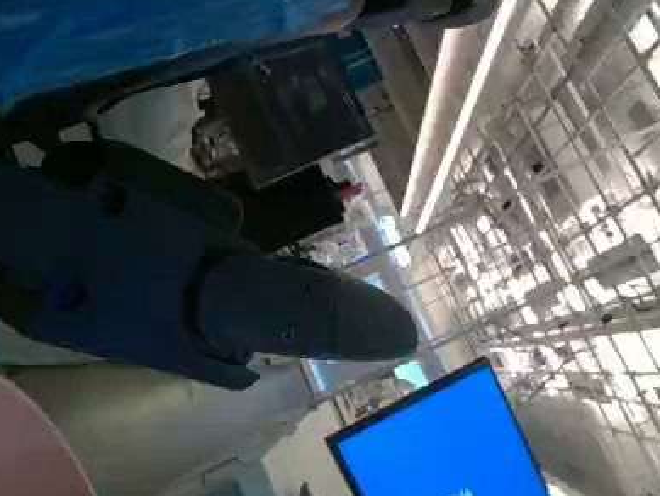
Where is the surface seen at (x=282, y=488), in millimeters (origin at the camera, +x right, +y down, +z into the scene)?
(-83, 427, 1219)

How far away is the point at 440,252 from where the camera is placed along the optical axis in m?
5.59

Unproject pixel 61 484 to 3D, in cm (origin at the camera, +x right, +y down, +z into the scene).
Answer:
(-14.0, 12.4, 36.3)

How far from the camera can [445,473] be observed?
1.27 m

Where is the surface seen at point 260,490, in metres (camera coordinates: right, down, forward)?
(-0.116, 0.406, 1.154)

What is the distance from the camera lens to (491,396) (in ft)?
4.24

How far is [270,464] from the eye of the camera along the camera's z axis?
1.20 metres

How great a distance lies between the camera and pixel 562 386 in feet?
17.78

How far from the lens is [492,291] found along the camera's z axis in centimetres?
557.3

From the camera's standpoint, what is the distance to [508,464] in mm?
1279

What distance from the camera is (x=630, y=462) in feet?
16.75

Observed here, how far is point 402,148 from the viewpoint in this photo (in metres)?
5.69
